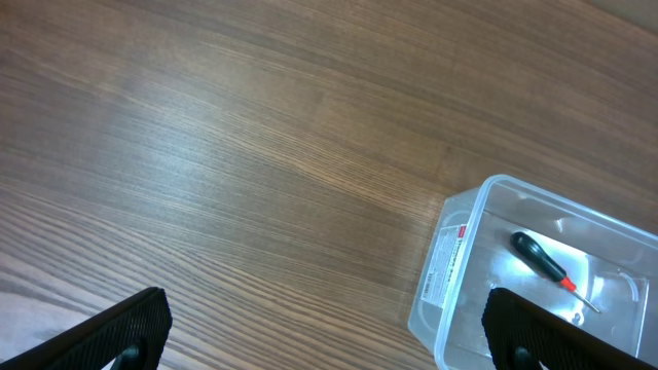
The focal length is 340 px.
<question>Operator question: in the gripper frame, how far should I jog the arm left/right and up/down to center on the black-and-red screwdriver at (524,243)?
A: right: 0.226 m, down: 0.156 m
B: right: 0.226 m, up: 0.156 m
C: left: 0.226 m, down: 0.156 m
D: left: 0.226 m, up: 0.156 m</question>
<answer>A</answer>
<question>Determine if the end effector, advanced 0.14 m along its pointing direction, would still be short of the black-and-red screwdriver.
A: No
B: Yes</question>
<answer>B</answer>
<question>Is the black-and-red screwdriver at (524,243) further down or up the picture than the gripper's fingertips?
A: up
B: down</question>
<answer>A</answer>
